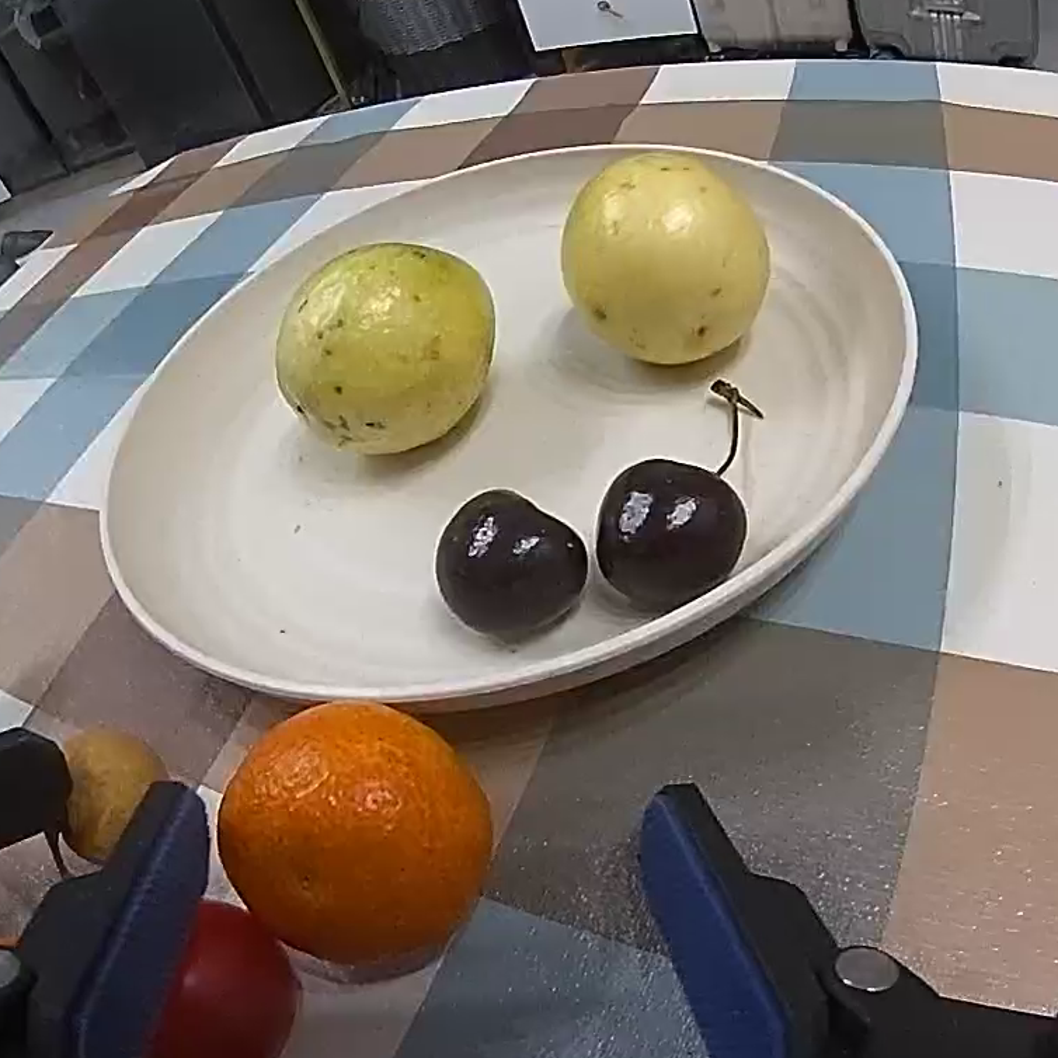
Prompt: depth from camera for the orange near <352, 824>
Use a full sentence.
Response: From the viewpoint of this photo, the orange near <352, 824> is 12.4 centimetres away.

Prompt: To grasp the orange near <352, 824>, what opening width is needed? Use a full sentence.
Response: The orange near <352, 824> is approximately 4.3 centimetres in width.

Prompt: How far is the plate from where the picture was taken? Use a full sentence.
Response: The plate is at a depth of 22.4 centimetres.

